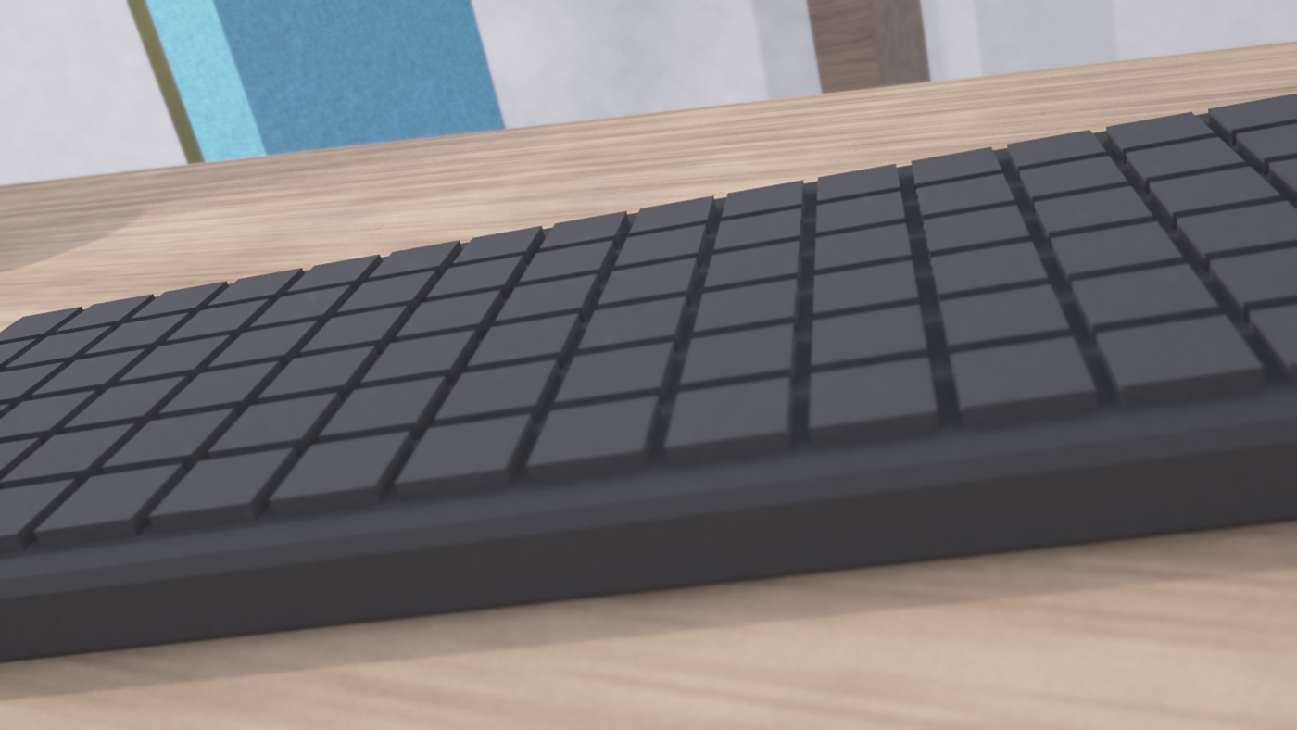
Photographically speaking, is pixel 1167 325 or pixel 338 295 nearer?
pixel 1167 325

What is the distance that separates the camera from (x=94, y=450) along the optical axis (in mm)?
208

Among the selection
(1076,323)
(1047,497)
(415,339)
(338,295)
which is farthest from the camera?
(338,295)

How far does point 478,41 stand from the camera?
194.2 centimetres

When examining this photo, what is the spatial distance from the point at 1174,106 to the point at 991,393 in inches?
7.27

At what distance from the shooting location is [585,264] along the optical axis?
24.1 centimetres

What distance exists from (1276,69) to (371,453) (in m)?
0.26

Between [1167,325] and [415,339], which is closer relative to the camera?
[1167,325]

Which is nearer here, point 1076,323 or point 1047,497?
point 1047,497

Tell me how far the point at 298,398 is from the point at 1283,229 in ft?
0.51

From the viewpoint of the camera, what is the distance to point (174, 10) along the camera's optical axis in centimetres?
152.2

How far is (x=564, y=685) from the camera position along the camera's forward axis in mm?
150

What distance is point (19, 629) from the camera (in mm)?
179

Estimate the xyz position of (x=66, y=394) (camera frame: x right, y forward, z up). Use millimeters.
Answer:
(-112, 242, -6)

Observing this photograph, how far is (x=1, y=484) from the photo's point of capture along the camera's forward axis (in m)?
0.20

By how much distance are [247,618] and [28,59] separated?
11.173 feet

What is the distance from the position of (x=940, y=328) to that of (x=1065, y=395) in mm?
35

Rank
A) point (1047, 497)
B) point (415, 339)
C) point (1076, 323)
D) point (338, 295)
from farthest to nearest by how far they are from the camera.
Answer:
point (338, 295)
point (415, 339)
point (1076, 323)
point (1047, 497)

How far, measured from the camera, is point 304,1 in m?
1.62

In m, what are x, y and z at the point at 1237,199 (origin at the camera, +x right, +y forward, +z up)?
(0.093, 0.198, 0.026)

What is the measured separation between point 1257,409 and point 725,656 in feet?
0.22

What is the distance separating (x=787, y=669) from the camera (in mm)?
144

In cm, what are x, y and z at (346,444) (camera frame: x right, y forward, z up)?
(-4.5, 18.7, -1.2)
